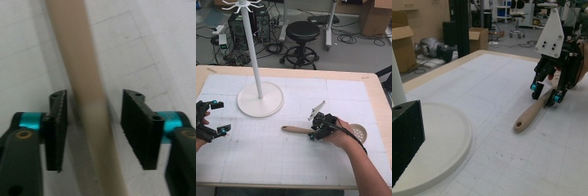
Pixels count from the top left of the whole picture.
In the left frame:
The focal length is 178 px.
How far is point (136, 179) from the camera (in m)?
0.106
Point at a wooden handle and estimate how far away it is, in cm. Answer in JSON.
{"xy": [83, 82], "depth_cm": 9.1}
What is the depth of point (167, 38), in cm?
11.7
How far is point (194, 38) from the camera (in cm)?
11.7
